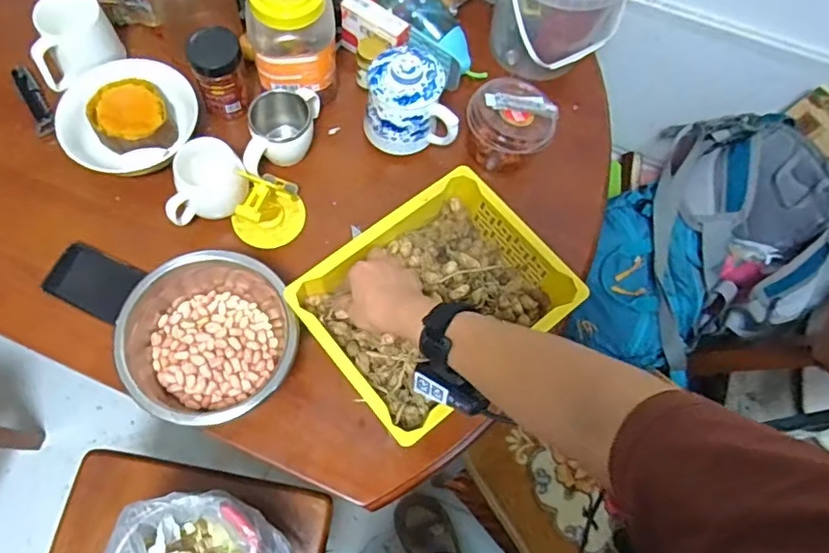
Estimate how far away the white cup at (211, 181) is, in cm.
71.9
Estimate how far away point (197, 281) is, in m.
0.599
